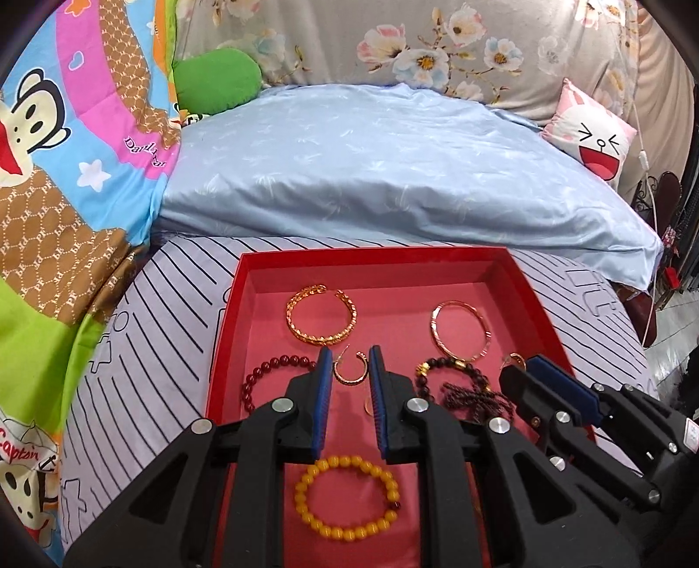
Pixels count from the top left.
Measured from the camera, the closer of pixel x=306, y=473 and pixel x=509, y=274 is pixel x=306, y=473.
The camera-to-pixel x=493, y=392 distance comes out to 173 millimeters.
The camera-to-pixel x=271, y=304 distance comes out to 232 millimeters.
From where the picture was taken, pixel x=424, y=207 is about 338 millimeters away.
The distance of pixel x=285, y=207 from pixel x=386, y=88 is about 804 millimeters.
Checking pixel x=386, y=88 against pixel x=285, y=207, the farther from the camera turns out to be pixel x=386, y=88.
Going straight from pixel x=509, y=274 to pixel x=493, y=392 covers 110 millimeters.
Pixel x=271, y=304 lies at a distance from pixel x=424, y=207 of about 232 millimeters.
